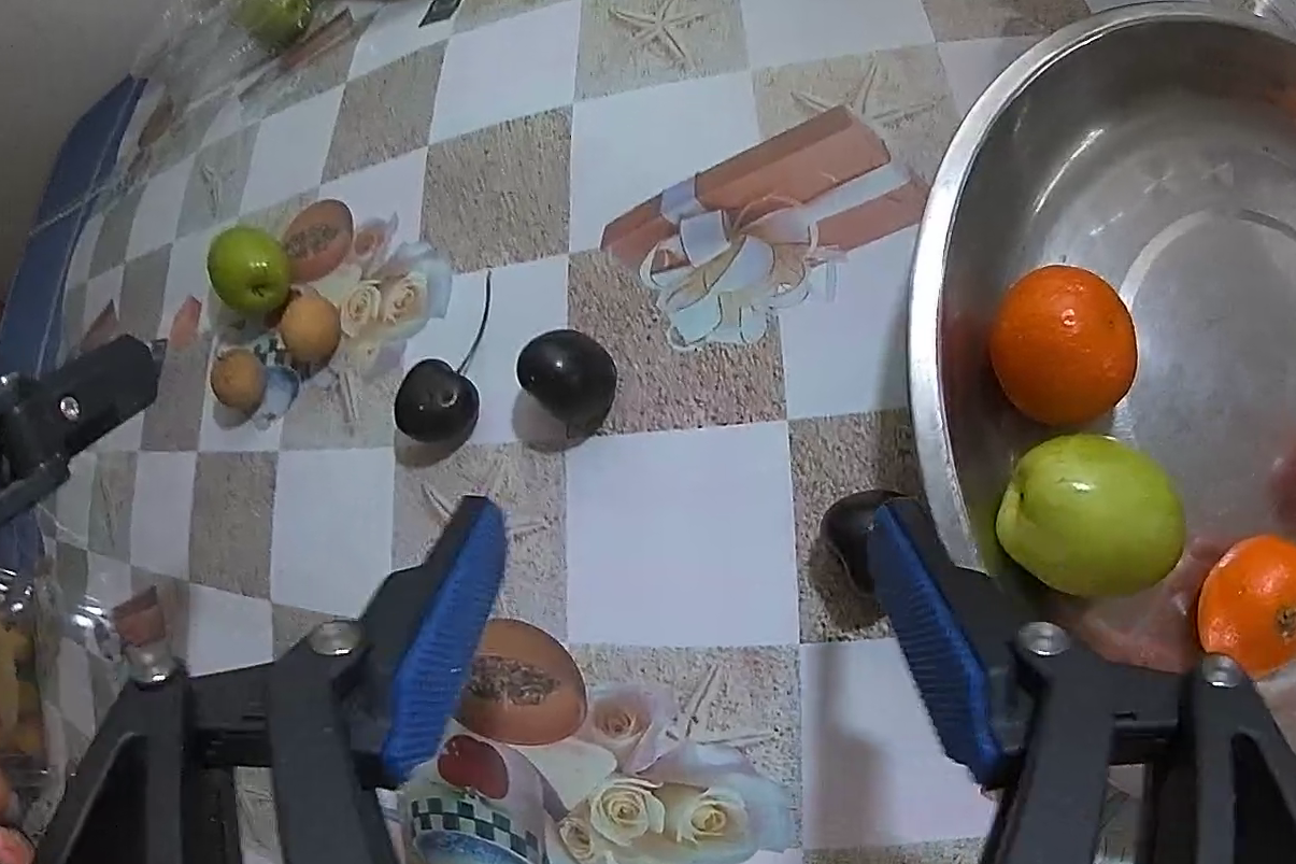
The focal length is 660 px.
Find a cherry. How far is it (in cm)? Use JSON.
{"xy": [432, 399], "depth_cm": 19.2}
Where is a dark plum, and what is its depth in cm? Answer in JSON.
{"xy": [564, 373], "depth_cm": 17.7}
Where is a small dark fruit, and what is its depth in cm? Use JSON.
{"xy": [845, 533], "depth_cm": 14.6}
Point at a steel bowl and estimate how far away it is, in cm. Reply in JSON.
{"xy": [934, 265], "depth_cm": 14.8}
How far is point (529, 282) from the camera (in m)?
0.217
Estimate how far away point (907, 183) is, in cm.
18.9
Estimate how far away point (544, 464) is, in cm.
19.5
